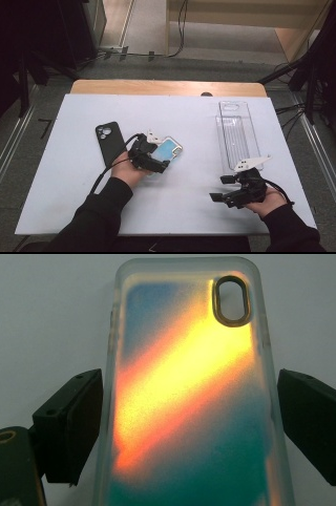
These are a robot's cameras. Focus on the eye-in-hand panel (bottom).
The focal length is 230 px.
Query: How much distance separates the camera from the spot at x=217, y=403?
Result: about 3.3 inches
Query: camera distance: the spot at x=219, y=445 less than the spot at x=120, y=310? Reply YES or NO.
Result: YES
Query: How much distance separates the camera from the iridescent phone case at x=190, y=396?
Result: about 3.3 inches
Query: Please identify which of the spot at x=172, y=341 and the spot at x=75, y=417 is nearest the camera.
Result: the spot at x=75, y=417
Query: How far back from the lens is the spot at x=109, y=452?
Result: about 3.1 inches
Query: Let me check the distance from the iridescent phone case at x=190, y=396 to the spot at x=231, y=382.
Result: about 0.6 inches
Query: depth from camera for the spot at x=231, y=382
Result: about 3.4 inches
